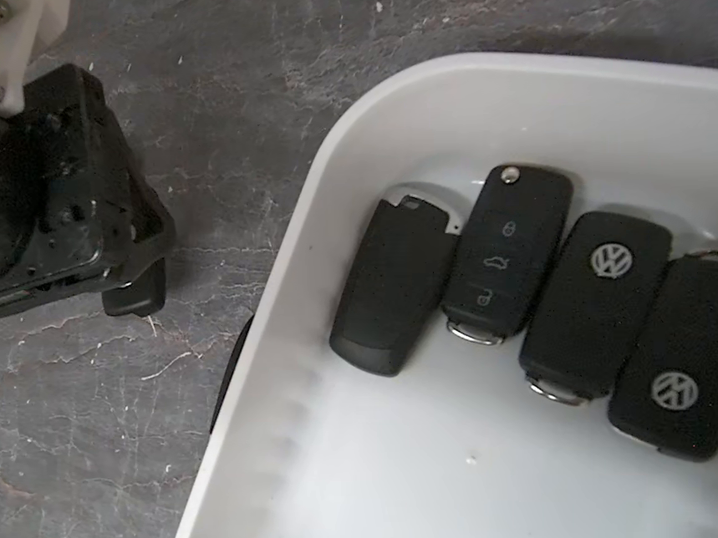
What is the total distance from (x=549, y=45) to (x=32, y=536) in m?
0.349

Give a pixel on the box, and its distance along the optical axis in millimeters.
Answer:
[449,527], 231 millimeters

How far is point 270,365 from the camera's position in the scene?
0.216m

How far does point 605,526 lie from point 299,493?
11.5 centimetres

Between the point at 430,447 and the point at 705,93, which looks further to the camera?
the point at 430,447

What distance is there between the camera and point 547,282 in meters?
0.238

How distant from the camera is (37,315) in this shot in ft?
1.036

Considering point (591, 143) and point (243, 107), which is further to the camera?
point (243, 107)

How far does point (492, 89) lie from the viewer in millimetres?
222

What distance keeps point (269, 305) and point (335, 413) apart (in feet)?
0.226

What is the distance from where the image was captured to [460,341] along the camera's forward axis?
0.829 feet

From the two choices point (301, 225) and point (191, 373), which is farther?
point (191, 373)

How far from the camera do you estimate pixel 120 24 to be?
0.363m

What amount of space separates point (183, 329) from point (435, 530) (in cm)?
15.3

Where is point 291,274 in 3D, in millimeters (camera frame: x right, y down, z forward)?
(-27, 2, 215)

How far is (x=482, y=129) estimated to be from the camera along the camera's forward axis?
239 millimetres

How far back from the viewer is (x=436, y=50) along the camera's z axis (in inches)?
11.80

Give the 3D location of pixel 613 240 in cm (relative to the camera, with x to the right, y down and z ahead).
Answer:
(8.8, -0.8, 23.6)
